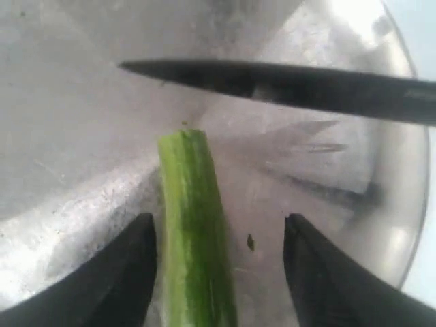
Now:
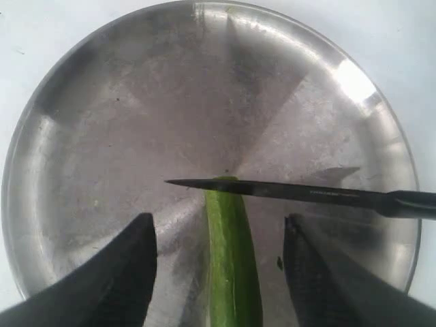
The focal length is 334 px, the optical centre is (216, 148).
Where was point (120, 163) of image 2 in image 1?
[27, 110]
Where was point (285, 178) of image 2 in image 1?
[261, 134]
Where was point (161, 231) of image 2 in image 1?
[91, 206]
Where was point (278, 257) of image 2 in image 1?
[249, 236]
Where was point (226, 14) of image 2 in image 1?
out of view
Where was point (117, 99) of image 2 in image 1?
[22, 14]
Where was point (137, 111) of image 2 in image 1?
[52, 33]
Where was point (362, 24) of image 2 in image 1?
out of view
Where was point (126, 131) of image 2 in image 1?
[35, 62]
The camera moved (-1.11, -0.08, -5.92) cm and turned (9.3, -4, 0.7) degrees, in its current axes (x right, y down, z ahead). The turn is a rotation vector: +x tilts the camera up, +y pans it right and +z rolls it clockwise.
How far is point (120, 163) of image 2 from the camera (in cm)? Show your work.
In image 1: (27, 110)
Lens distortion: small
Corrected for the turn = (27, 110) rotated by (-9.3, 4, -0.7) degrees = (57, 167)
Shift in x = 57 - 120 = -63 px
Pixels from centre = 57 - 216 = -159 px
Depth = (focal length × move right - pixels from centre × move ahead) / shift = (334 × (-1.11) - (-159) × (-5.92)) / (-63) = (-370.74 - 941.28) / (-63) = -1312.02 / (-63) = 20.8 cm
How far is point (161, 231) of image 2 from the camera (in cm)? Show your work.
In image 1: (91, 206)
Lens distortion: small
Corrected for the turn = (91, 206) rotated by (-9.3, 4, -0.7) degrees = (113, 263)
Shift in x = 113 - 161 = -48 px
Pixels from centre = 113 - 216 = -103 px
Depth = (focal length × move right - pixels from centre × move ahead) / shift = (334 × (-1.11) - (-103) × (-5.92)) / (-48) = (-370.74 - 609.76) / (-48) = -980.5 / (-48) = 20.4 cm
